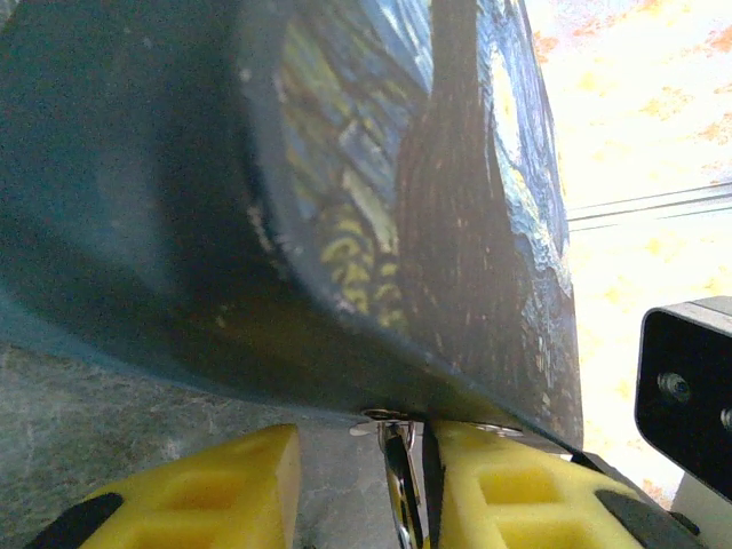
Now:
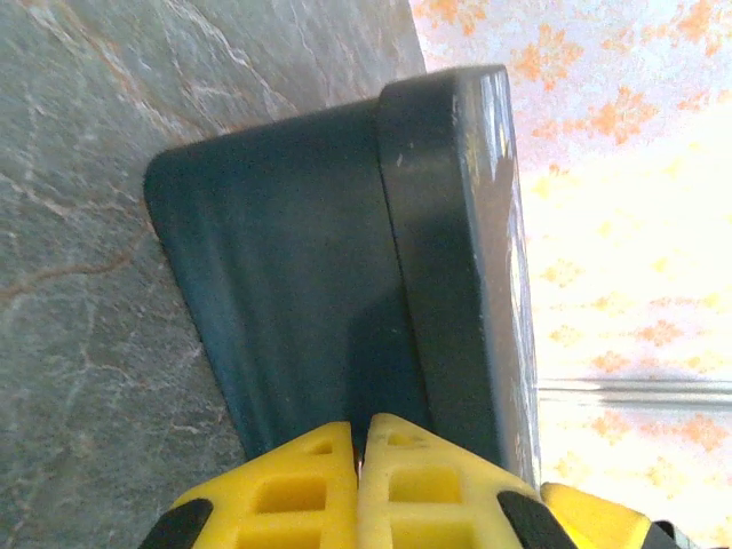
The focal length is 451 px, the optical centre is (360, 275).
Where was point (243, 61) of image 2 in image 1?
out of view
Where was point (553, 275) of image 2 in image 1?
[590, 82]
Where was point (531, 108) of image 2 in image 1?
out of view
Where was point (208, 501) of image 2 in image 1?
on the gripper
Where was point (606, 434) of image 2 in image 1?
[660, 252]
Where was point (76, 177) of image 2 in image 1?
out of view
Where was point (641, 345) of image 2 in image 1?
[701, 147]
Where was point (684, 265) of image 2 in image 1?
out of view
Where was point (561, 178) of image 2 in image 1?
out of view
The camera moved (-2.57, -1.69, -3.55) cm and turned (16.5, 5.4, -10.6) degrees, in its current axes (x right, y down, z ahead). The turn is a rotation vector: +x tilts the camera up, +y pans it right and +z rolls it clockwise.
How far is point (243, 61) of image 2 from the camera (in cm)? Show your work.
Same point in image 1: out of view, so can't triangulate
Depth ≈ 14.4 cm
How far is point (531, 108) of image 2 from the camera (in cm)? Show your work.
Same point in image 1: out of view, so can't triangulate
Depth ≈ 42.9 cm
